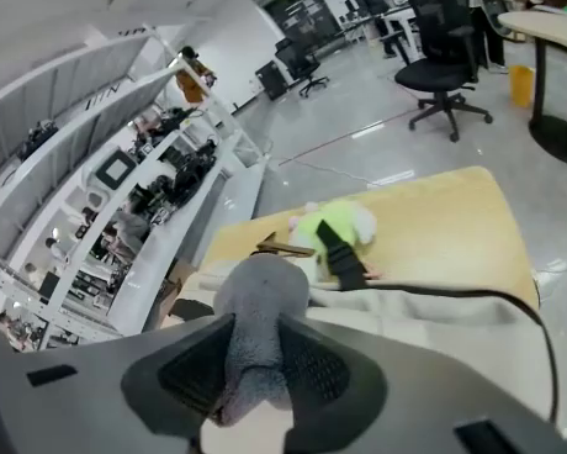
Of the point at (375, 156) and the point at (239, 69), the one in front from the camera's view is the point at (375, 156).
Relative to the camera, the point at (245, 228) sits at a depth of 0.45 m.
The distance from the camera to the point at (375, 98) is 1.90 m.
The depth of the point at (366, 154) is 1.46 m.
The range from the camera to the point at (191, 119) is 1.15 m.
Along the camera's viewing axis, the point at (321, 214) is 0.28 m out.
